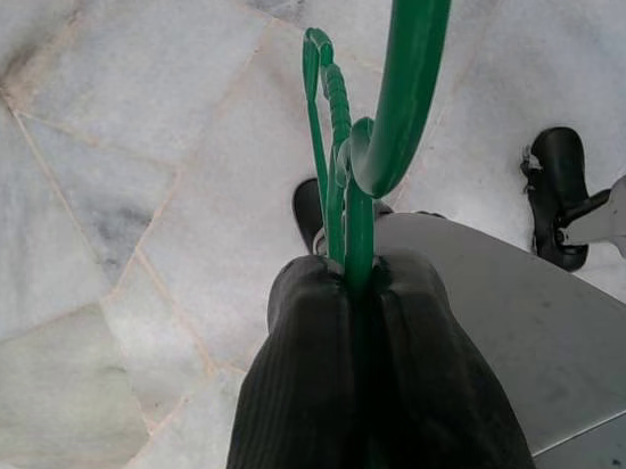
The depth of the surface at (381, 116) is 6 cm.
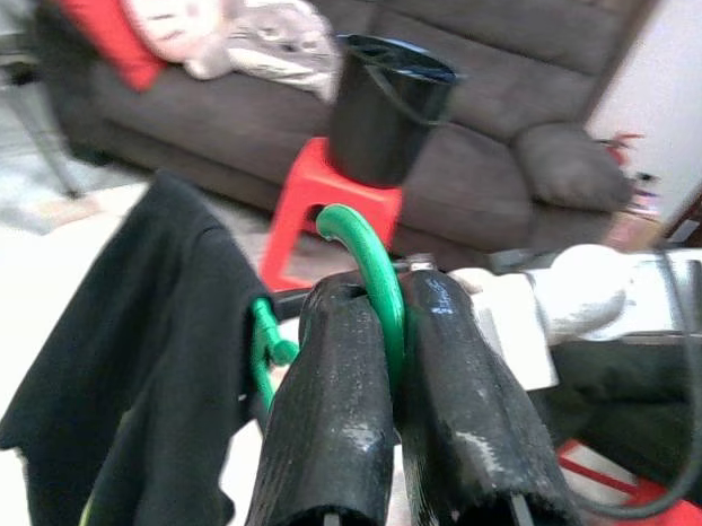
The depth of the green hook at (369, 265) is 8 cm.
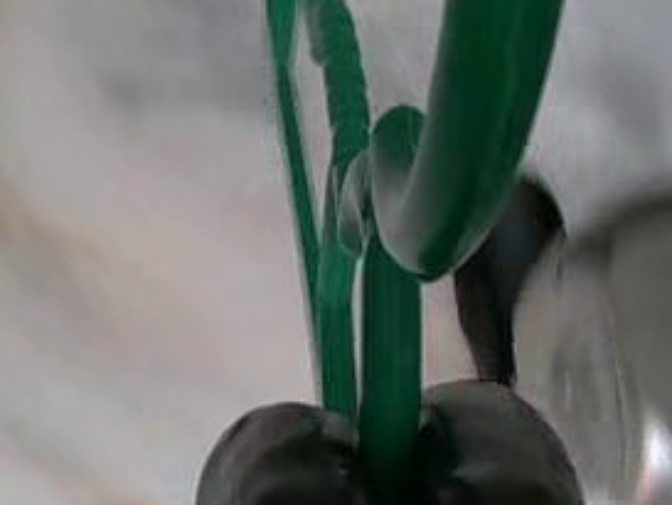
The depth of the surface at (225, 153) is 63 cm.
